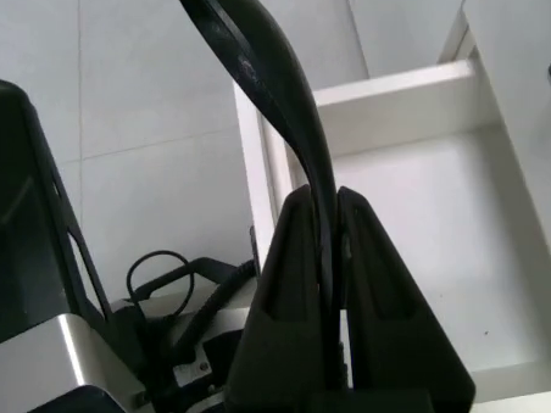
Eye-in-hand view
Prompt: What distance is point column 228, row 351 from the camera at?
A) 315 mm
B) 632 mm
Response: B) 632 mm

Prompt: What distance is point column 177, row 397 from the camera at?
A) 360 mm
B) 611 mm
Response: B) 611 mm

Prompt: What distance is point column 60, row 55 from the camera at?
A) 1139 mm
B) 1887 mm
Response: A) 1139 mm

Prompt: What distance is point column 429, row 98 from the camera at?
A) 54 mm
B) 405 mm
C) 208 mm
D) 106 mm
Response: B) 405 mm

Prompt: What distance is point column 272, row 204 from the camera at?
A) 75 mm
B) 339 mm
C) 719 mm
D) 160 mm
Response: B) 339 mm

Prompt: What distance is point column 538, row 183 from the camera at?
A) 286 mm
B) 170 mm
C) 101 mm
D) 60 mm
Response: A) 286 mm

